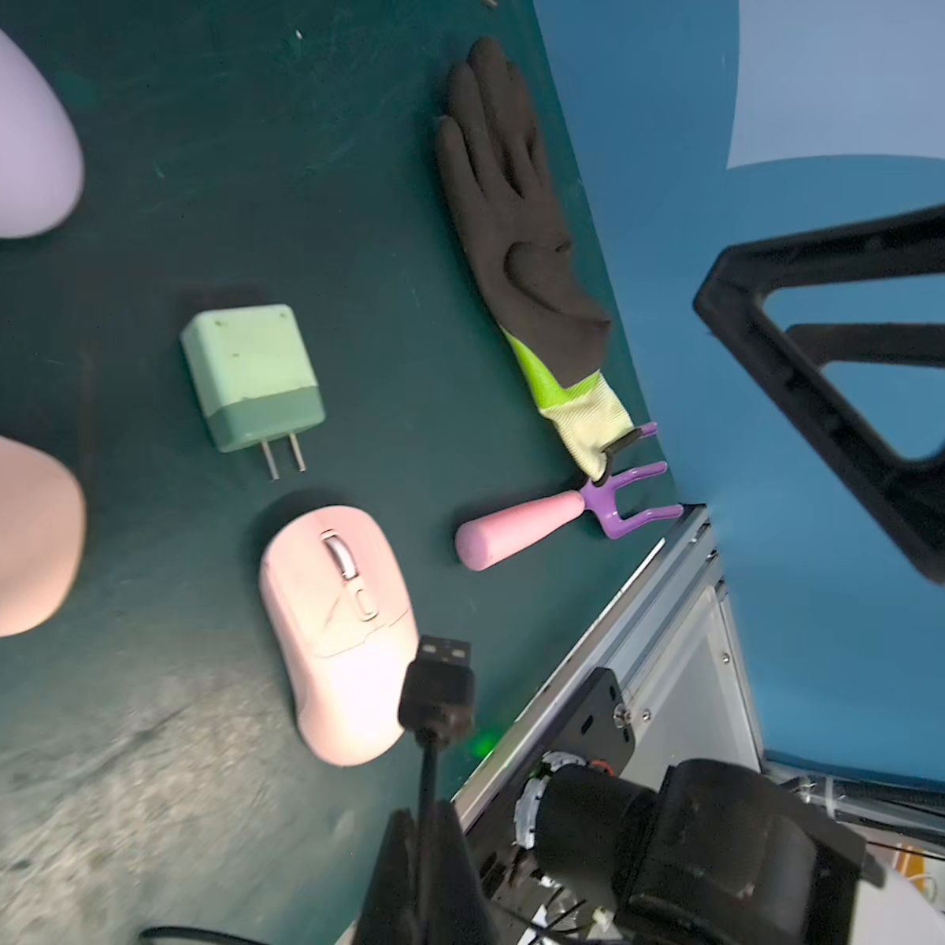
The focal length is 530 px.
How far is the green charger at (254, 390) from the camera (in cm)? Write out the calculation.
True size ≈ 4.5 cm
Endpoints: (201, 407), (313, 372)
Size in pixels = sqrt((313 - 201)^2 + (407 - 372)^2) = 117 px
Depth = focal length * true size / size in pixels = 530 * 4.5 / 117 = 20.4 cm
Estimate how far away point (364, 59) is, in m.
0.269
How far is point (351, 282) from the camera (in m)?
0.258
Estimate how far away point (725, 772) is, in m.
0.248
